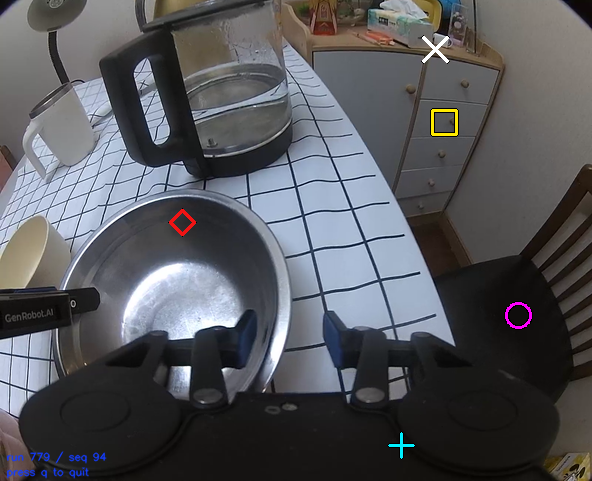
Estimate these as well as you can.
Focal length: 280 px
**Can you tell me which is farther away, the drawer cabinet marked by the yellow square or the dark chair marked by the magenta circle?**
the drawer cabinet

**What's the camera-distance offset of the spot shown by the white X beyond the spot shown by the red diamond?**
roughly 299 millimetres

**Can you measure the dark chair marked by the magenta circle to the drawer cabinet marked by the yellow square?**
roughly 584 millimetres

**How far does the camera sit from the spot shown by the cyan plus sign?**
roughly 40 millimetres

